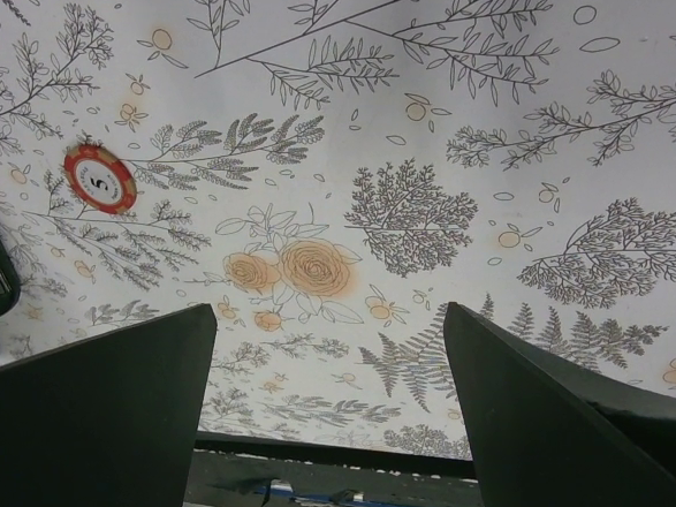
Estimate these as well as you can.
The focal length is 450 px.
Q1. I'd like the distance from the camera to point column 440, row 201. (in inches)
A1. 7.9 inches.

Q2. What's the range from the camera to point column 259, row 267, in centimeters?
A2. Close to 25.2 centimeters.

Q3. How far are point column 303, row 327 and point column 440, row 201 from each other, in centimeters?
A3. Approximately 12.1 centimeters.

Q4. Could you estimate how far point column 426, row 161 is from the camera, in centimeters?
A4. 19.1 centimeters, roughly.

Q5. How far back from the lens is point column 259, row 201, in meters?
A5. Roughly 0.223 meters from the viewpoint.

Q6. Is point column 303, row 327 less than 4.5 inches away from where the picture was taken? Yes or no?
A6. No

